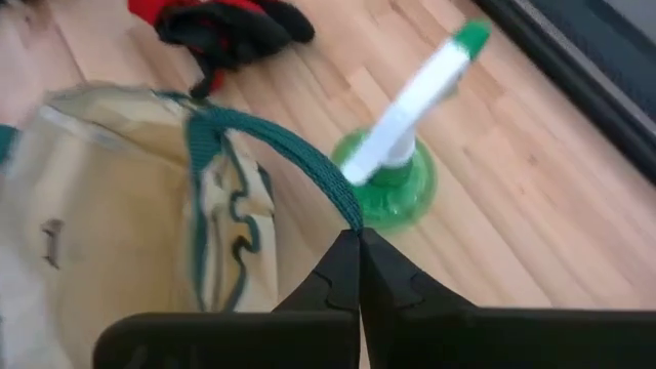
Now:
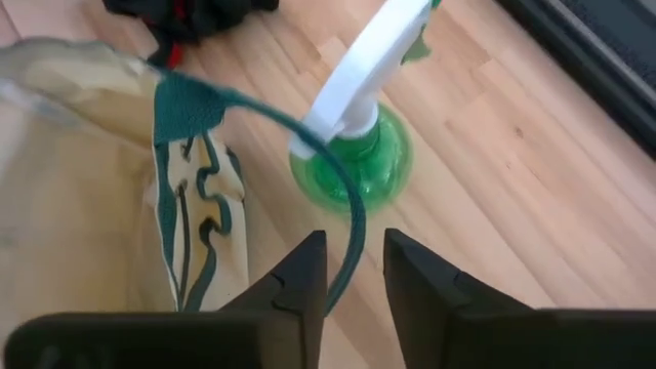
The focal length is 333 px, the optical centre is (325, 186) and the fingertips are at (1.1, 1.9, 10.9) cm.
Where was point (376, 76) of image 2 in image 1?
[419, 119]
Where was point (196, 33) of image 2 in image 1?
[237, 61]
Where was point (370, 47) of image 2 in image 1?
[417, 96]
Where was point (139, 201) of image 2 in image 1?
[180, 214]
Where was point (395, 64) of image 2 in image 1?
[435, 107]
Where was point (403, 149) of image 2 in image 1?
[428, 175]
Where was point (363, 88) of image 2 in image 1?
[407, 128]
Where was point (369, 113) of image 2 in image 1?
[408, 147]
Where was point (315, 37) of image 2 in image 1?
[345, 68]
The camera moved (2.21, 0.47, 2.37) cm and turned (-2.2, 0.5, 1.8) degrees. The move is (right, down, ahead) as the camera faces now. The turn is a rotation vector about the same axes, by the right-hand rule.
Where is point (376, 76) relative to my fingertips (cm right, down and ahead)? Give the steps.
Same point in image 1: (419, 119)
Lens distortion: small
Without the rotation = (419, 119) rotated by (2.2, -0.5, -1.8) degrees = (414, 103)
Disparity in x = 414 - 376 = 38 px
Pixels from centre = 414 - 325 = 89 px
Depth = (focal length * move right - pixels from centre * move ahead) / disparity = (333 * 2.21 - 89 * 2.37) / 38 = (735.93 - 210.93) / 38 = 525 / 38 = 13.8 cm
Right of the camera = (x - centre x) * depth / focal length = (376 - 325) * 13.8 / 333 = 2.1 cm
Down from the camera = (y - centre y) * depth / focal length = (76 - 186) * 13.8 / 333 = -4.6 cm
Offset = (right, down, depth) - fingertips = (2.1, -4.6, 13.8) - (1.1, 1.9, 10.9) = (1.0, -6.5, 2.9) cm
Between the fingers? no
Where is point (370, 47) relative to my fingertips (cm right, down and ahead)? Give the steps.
Same point in image 1: (417, 96)
Lens distortion: small
Without the rotation = (417, 96) rotated by (2.2, -0.5, -1.8) degrees = (412, 80)
Disparity in x = 412 - 370 = 42 px
Pixels from centre = 412 - 325 = 87 px
Depth = (focal length * move right - pixels from centre * move ahead) / disparity = (333 * 2.21 - 87 * 2.37) / 42 = (735.93 - 206.19) / 42 = 529.74 / 42 = 12.6 cm
Right of the camera = (x - centre x) * depth / focal length = (370 - 325) * 12.6 / 333 = 1.7 cm
Down from the camera = (y - centre y) * depth / focal length = (47 - 186) * 12.6 / 333 = -5.3 cm
Offset = (right, down, depth) - fingertips = (1.7, -5.3, 12.6) - (1.1, 1.9, 10.9) = (0.6, -7.2, 1.7) cm
Between the fingers? no
